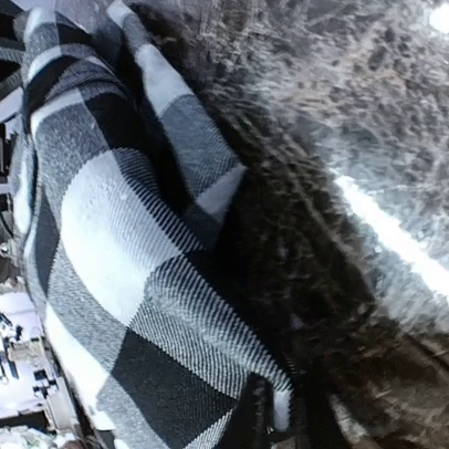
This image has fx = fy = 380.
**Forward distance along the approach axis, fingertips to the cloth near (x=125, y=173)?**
0.029 m

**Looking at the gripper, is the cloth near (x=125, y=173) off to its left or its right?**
Left

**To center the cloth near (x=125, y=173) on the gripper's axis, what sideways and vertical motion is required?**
Left 0.044 m / up 0.047 m

